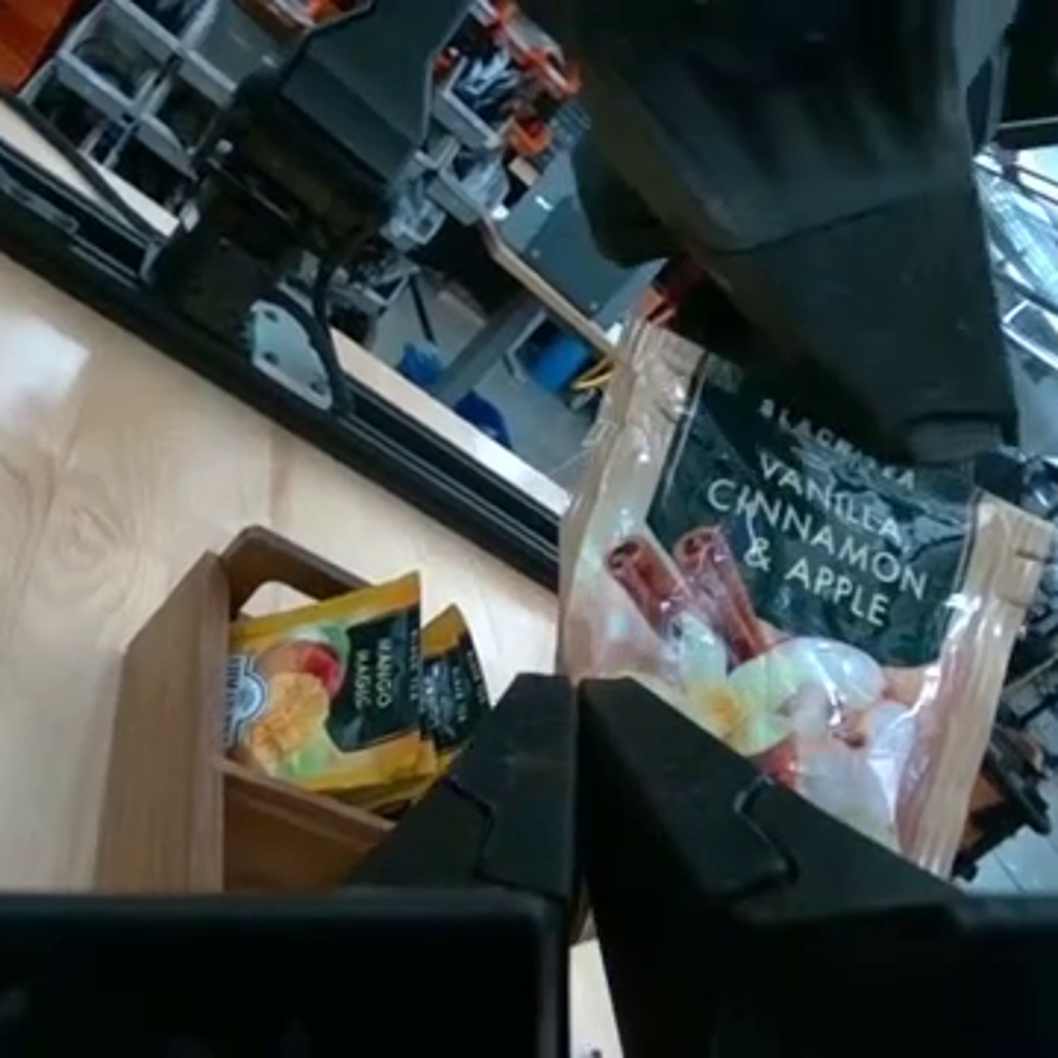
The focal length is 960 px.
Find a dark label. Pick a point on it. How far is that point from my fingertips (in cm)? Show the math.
Where the fingertips would meet: at (571, 698), depth: about 10.9 cm
Dark label: at (841, 527), depth: about 12.5 cm
Ahead = object depth - fingertip depth = 12.5 - 10.9 = 1.6 cm
Right of the fingertips: about 3.7 cm
Down from the fingertips: about -2.0 cm
Straight-line distance = sqrt(ahead^2 + right^2 + down^2) = sqrt(1.6^2 + 3.7^2 + (-2.0)^2) = 4.5 cm
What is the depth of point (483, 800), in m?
0.07
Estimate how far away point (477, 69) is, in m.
1.74
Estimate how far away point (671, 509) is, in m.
0.12
